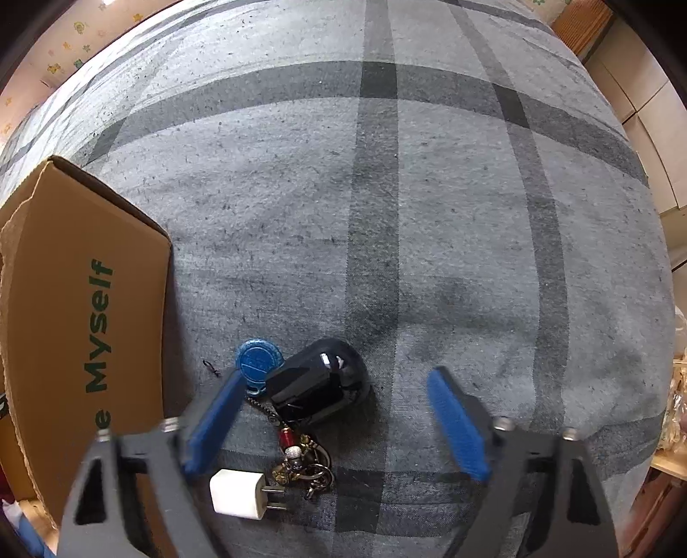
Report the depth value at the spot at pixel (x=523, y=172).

5.3 inches

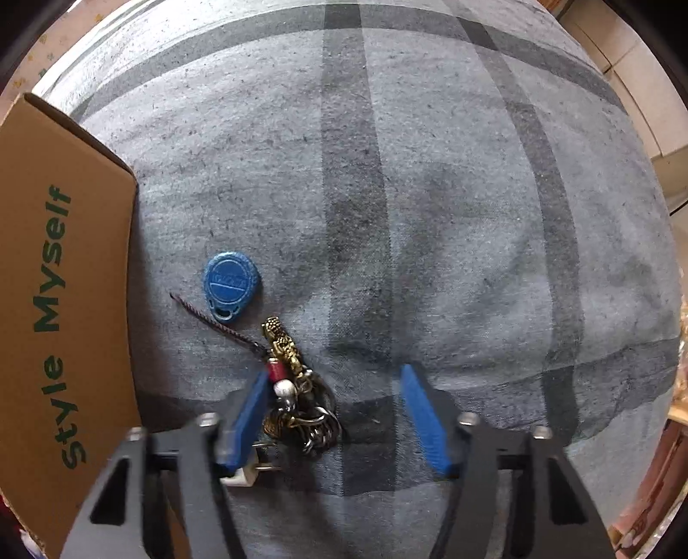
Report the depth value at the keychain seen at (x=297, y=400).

4.3 inches

